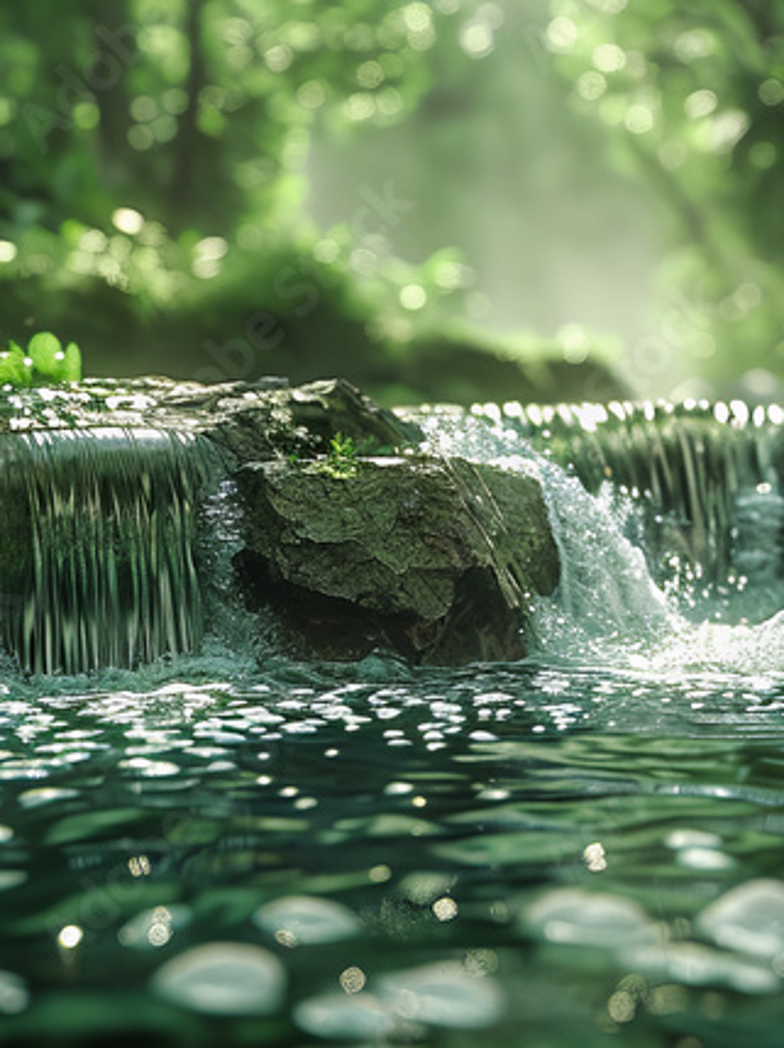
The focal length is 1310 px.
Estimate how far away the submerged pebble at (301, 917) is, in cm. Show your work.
Edge pixels: (256, 924), (355, 914)
Real span ≈ 17.6 cm
Apparent span = √((355 − 256)² + (924 − 914)²) = 100 px
Distance = focal length × real span ÷ apparent span = 1310 × 17.6 ÷ 100 = 230.6 cm
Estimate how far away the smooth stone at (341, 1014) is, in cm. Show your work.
Edge pixels: (293, 1016), (400, 1021)
Real span ≈ 15.6 cm
Apparent span = √((400 − 293)² + (1021 − 1016)²) = 107 px
Distance = focal length × real span ÷ apparent span = 1310 × 15.6 ÷ 107 = 191.0 cm
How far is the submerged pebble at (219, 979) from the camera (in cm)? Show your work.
Edge pixels: (152, 980), (286, 980)
Real span ≈ 20.9 cm
Apparent span = 286 − 152 = 134 px
Distance = focal length × real span ÷ apparent span = 1310 × 20.9 ÷ 134 = 204.3 cm
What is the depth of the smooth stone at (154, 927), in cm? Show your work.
Edge pixels: (120, 929), (186, 926)
Real span ≈ 11.7 cm
Apparent span = √((186 − 120)² + (929 − 926)²) = 66 px
Distance = focal length × real span ÷ apparent span = 1310 × 11.7 ÷ 66 = 232.2 cm
